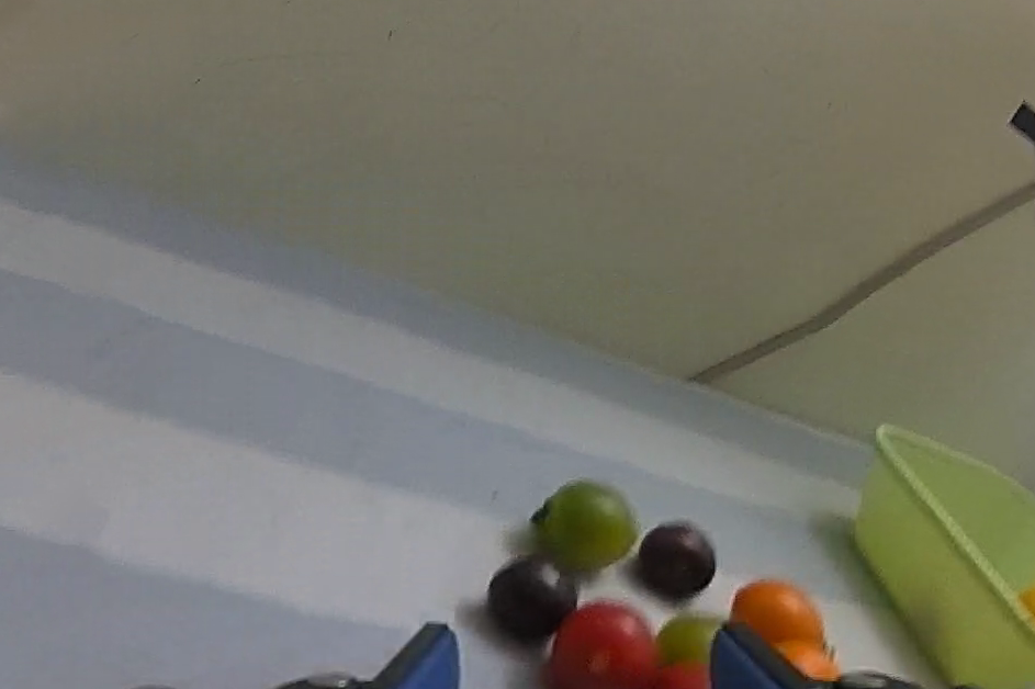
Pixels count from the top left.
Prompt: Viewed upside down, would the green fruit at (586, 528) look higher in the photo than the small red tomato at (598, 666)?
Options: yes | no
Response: no

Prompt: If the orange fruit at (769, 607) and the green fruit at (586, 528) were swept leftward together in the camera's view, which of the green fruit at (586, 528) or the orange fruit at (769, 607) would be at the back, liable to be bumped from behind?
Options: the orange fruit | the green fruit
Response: the orange fruit

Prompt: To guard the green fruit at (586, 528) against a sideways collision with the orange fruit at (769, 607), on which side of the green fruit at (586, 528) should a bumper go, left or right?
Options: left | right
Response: right

